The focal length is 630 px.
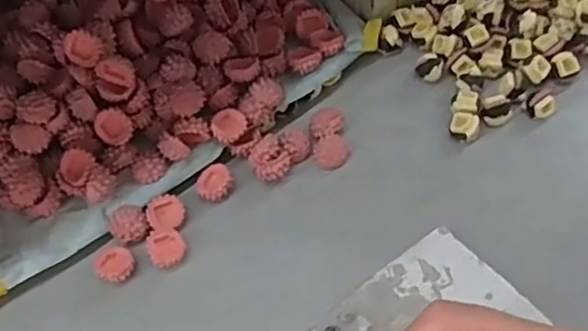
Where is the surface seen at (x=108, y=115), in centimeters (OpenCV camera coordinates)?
(-9.8, -2.6, 33.3)

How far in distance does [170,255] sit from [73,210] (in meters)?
0.061

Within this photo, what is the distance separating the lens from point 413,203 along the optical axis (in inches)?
13.03

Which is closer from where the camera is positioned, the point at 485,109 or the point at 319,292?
the point at 319,292

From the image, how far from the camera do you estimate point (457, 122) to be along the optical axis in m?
0.345

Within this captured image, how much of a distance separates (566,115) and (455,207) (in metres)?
0.088

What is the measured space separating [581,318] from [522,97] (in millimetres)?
124

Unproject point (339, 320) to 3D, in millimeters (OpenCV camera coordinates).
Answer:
(22, 75, 302)

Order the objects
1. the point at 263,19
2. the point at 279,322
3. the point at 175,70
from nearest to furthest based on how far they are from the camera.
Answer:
the point at 279,322
the point at 175,70
the point at 263,19

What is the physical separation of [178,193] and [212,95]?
58 millimetres

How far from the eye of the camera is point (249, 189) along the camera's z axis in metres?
0.348

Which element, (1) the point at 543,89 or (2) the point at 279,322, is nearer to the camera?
(2) the point at 279,322

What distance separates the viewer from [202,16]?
363mm

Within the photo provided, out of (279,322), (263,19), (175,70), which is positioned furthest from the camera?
(263,19)

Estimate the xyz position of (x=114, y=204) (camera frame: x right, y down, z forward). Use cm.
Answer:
(-9.6, 2.1, 33.7)

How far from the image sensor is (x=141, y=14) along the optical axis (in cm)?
37.2

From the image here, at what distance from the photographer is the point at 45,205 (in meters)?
0.330

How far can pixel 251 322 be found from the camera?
310 millimetres

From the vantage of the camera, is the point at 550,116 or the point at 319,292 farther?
the point at 550,116

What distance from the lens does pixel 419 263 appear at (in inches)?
12.27

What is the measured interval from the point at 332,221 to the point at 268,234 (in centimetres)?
3.4

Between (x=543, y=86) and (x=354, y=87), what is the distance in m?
0.108

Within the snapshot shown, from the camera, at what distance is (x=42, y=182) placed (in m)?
0.328
